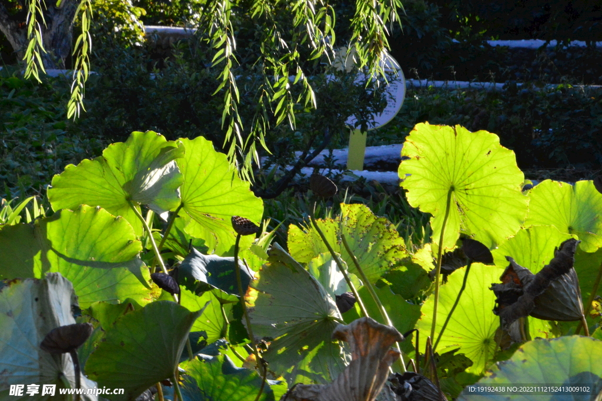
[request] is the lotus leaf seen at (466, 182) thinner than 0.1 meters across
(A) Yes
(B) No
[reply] B
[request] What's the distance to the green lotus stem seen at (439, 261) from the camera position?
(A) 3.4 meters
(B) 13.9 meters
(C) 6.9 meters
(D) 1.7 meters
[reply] D
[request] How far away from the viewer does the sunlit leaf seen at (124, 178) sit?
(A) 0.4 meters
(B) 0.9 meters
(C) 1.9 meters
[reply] C
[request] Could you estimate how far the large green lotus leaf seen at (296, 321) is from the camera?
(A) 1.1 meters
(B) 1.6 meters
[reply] B
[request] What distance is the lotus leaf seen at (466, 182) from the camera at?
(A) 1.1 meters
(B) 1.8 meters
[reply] B
